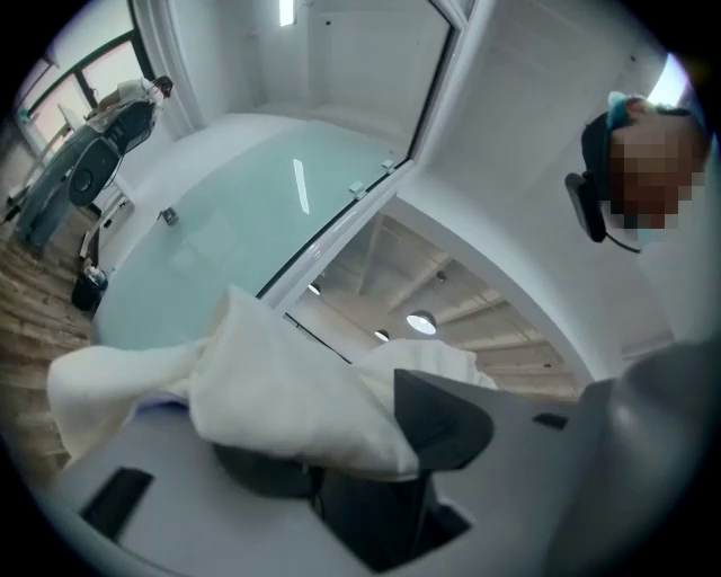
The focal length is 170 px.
[INFO] depth reading for the point at [212, 286]: 0.527 meters.
[INFO] depth at the point at [427, 214]: 1.065 meters.
[INFO] estimated depth of the point at [228, 278]: 0.548 meters.
[INFO] relative depth the point at [364, 248] wrt the point at [247, 248]: 3.407 meters.
